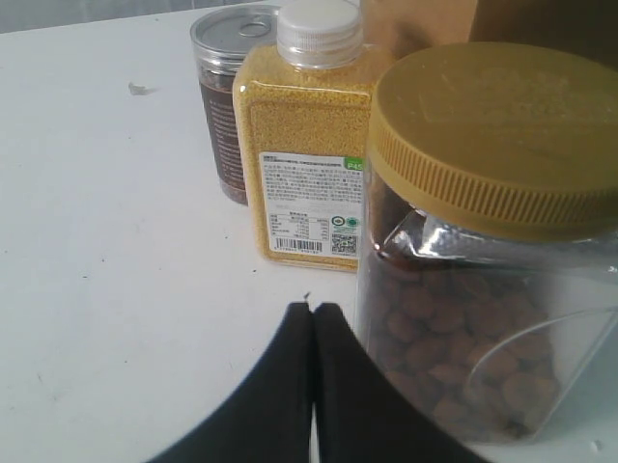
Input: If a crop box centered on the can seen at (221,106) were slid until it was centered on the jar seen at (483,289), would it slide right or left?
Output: Right.
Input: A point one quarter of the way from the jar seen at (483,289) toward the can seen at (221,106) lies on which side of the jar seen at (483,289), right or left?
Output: Left.
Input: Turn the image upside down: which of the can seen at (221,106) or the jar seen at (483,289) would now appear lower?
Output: The can.
